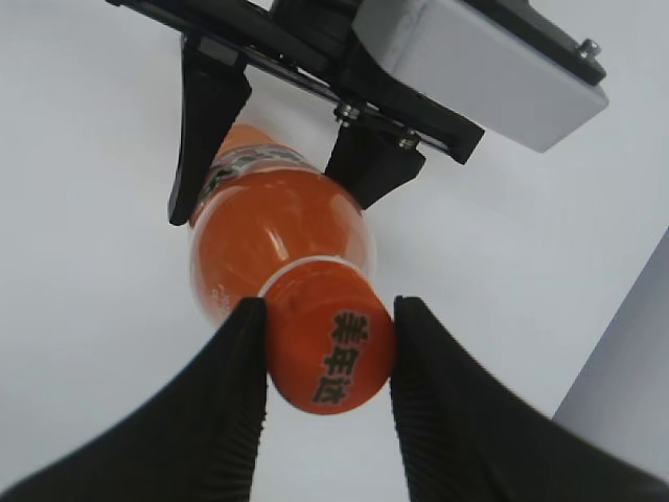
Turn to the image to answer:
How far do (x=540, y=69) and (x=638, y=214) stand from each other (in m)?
0.368

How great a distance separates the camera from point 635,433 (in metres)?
0.456

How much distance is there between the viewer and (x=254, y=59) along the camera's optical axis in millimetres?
183

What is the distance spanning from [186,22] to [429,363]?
0.452 feet

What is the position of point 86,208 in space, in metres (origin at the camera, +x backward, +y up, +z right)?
(-0.305, 0.014, -0.148)

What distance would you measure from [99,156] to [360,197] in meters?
0.169

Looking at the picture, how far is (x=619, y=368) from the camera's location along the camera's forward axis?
1.583 ft

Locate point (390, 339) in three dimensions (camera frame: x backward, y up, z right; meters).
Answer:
(-0.113, -0.024, 0.012)

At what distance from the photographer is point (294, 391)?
11.0cm

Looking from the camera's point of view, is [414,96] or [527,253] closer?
[414,96]

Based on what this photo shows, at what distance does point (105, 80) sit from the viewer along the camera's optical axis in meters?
0.292

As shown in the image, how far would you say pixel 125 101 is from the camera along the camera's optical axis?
29.8 cm

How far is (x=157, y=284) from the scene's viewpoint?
1.078 ft

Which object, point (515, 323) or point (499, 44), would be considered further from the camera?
point (515, 323)

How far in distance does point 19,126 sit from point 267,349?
0.824ft

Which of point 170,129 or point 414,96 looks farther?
point 170,129

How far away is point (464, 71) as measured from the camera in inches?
4.92
